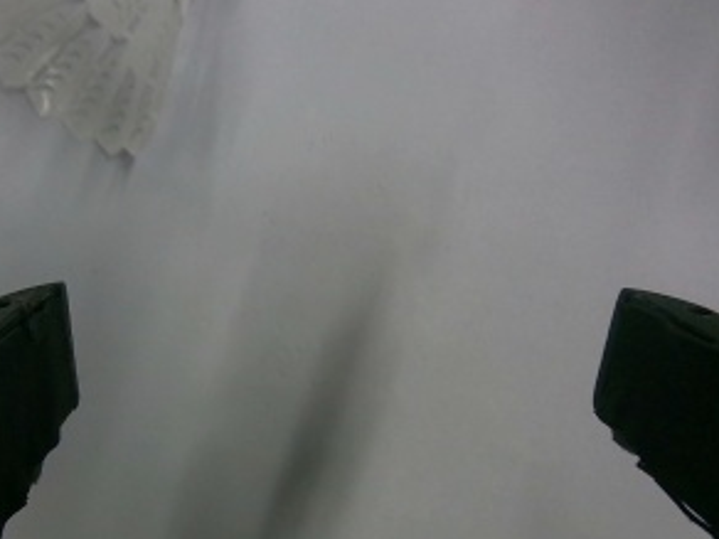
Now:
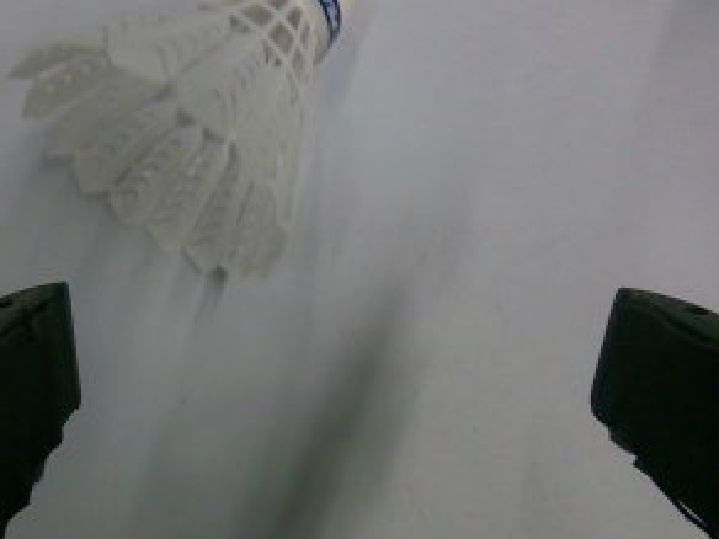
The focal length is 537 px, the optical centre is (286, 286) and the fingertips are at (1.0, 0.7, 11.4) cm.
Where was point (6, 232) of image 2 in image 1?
out of view
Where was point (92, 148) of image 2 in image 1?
[8, 44]
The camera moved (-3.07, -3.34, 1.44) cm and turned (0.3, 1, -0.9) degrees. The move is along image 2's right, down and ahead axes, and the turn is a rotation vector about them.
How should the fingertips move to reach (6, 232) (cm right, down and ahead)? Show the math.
Match in image 1: out of view, so can't triangulate
Estimated depth ≈ 13.5 cm
Right of the camera = (x − centre x) × depth / focal length = (6 − 286) × 13.5 / 537 = -7.0 cm
Down from the camera = (y − centre y) × depth / focal length = (232 − 286) × 13.5 / 537 = -1.4 cm
Offset = (right, down, depth) − fingertips = (-7.0, -1.4, 13.5) − (1.0, 0.7, 11.4) = (-8.0, -2.1, 2.1) cm
Between the fingers? no
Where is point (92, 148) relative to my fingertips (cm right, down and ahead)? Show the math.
Match in image 1: (8, 44)
Lens distortion: small
With the camera's turn undone = (8, 44) rotated by (-0.3, -1, 0.9) degrees = (1, 41)
Disparity in y = 41 − 148 = -107 px
Pixels from centre = 41 − 286 = -245 px
Depth = (focal length × move down − pixels from centre × move ahead) / disparity = (537 × (-3.34) − (-245) × 1.44) / (-107) = (-1793.58 − (-352.8)) / (-107) = -1440.78 / (-107) = 13.5 cm
Right of the camera = (x − centre x) × depth / focal length = (92 − 286) × 13.5 / 537 = -4.9 cm
Down from the camera = (y − centre y) × depth / focal length = (148 − 286) × 13.5 / 537 = -3.5 cm
Offset = (right, down, depth) − fingertips = (-4.9, -3.5, 13.5) − (1.0, 0.7, 11.4) = (-5.9, -4.2, 2.1) cm
Between the fingers? no
